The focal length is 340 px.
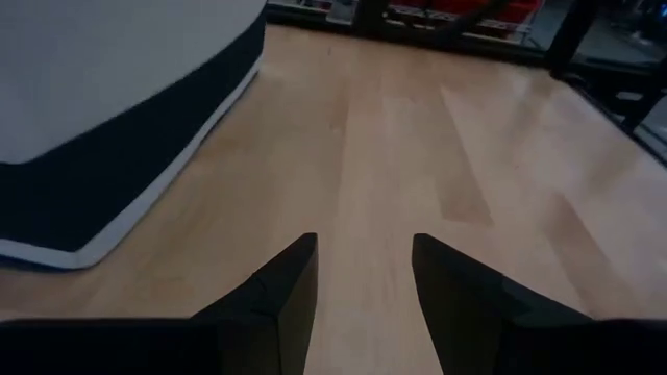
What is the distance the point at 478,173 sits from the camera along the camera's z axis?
330 millimetres

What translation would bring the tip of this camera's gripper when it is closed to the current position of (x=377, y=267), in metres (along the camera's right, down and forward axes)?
(0.018, 0.032, 0.116)

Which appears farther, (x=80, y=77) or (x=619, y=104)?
(x=619, y=104)

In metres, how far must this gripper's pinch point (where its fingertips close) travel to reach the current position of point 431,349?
0.11

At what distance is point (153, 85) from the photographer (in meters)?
0.20

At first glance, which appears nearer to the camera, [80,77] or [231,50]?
[80,77]

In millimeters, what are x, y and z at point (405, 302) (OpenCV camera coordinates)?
(43, 69, 208)

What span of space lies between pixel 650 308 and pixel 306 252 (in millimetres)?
273

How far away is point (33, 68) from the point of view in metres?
0.13

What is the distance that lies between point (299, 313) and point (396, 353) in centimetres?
13.0

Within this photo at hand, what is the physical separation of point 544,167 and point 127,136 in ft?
1.25

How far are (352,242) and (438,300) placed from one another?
155mm

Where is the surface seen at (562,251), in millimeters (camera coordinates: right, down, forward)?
(176, 47, 261)

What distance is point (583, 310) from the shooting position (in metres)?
0.22

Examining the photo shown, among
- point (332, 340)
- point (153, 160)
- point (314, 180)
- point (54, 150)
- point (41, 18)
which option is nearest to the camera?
point (41, 18)

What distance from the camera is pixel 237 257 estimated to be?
217 millimetres

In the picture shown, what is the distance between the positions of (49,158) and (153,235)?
0.09m

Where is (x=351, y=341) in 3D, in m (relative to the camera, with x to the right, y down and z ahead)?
(0.009, 0.082, 0.184)

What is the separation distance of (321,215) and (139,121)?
5.28 inches

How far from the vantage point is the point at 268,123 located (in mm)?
350

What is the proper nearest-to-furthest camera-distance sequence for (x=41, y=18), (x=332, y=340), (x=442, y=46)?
(x=41, y=18) < (x=332, y=340) < (x=442, y=46)

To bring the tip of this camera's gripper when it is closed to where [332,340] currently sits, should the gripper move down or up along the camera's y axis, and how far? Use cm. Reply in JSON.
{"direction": "down", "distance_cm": 6.2}

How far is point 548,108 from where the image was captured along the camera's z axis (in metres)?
0.49

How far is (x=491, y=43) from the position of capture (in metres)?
0.66

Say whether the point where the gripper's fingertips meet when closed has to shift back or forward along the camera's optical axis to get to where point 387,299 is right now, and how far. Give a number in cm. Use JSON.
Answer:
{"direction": "forward", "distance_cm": 9.8}

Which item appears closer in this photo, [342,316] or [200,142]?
[342,316]

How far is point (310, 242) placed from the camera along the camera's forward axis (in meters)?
0.10
